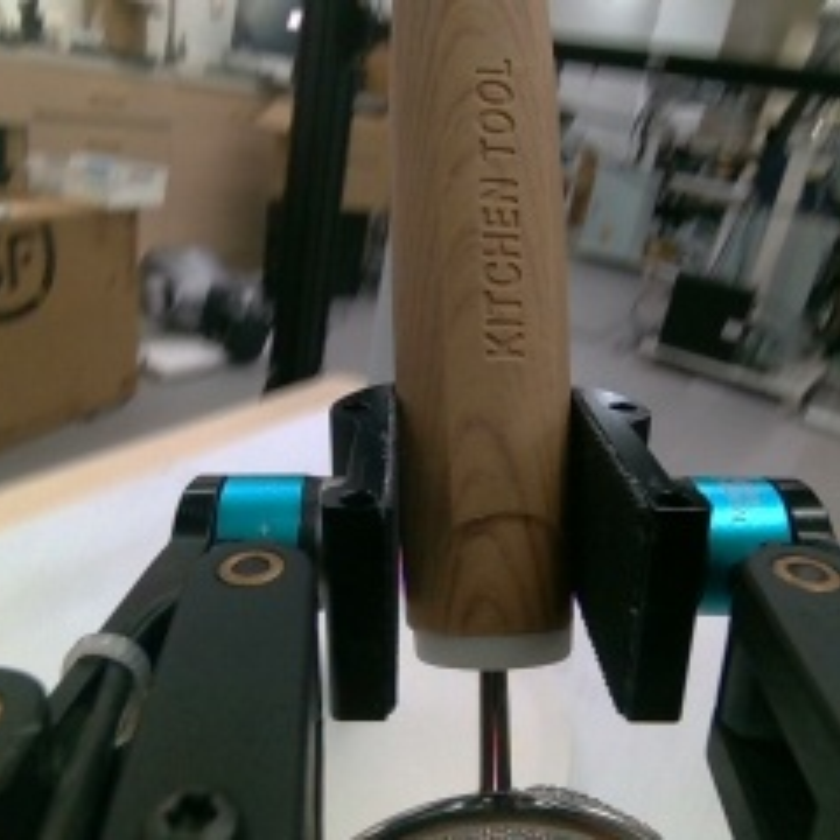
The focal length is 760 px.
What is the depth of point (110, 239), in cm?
183.1
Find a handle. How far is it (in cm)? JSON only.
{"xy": [477, 187], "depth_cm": 8.4}
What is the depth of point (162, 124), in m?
2.767
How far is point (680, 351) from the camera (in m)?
3.142
